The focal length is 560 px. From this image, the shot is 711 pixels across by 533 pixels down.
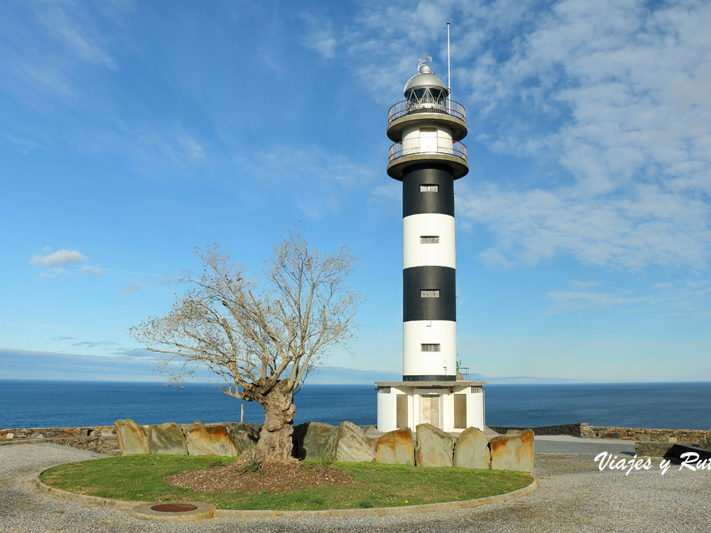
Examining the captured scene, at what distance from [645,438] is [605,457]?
24.1ft

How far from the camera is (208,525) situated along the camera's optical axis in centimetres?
1075

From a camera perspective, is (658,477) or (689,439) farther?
(689,439)

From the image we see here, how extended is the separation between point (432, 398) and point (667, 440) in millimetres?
11332

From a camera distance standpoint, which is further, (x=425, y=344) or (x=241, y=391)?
(x=425, y=344)

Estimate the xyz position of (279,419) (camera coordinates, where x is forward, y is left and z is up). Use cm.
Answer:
(1590, 213, -430)

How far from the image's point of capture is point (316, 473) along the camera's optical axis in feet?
49.2

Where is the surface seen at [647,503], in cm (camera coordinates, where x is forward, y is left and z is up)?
(1252, -659, -534)

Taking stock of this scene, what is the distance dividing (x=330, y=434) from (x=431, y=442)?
3.59 metres

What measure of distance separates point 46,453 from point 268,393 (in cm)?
1063

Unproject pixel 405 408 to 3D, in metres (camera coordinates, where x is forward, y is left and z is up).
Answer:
(26.93, -2.39, -6.83)

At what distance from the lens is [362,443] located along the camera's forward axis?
18.9 metres

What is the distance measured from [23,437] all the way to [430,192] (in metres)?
22.2

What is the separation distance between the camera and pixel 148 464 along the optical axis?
17.8 metres

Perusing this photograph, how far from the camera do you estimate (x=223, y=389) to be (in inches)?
640

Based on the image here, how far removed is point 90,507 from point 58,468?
579 centimetres

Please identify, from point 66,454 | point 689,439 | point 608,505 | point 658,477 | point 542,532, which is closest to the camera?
point 542,532

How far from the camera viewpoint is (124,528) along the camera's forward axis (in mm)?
10506

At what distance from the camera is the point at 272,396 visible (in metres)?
16.0

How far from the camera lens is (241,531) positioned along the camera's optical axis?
10.3 m

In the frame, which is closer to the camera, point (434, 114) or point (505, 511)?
point (505, 511)

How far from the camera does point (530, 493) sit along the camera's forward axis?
45.1 ft

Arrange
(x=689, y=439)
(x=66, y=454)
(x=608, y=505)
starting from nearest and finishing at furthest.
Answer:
(x=608, y=505) < (x=66, y=454) < (x=689, y=439)
